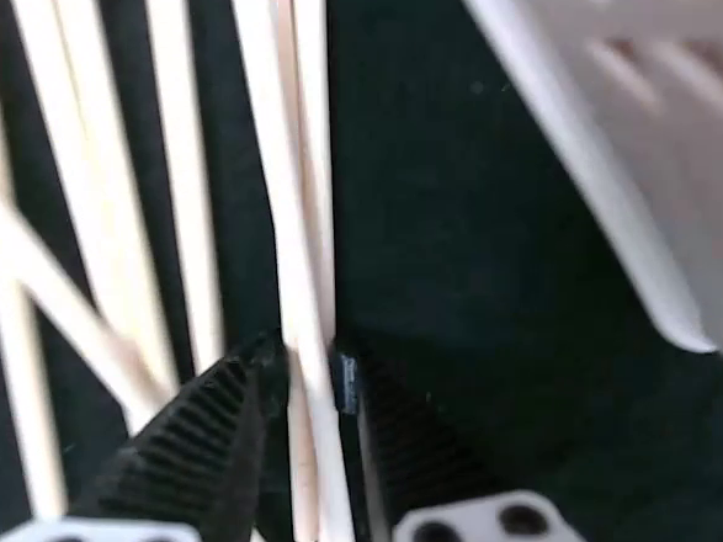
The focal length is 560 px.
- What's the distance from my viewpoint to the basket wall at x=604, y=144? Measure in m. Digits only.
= 0.109
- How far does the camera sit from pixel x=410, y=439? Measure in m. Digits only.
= 0.095
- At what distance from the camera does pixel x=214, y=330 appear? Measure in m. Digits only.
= 0.118
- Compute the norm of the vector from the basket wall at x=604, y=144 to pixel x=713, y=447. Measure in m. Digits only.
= 0.089
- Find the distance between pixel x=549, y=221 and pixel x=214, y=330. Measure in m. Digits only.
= 0.074
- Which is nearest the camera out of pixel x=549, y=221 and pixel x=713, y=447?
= pixel x=549, y=221
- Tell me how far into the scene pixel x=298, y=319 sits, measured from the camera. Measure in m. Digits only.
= 0.115
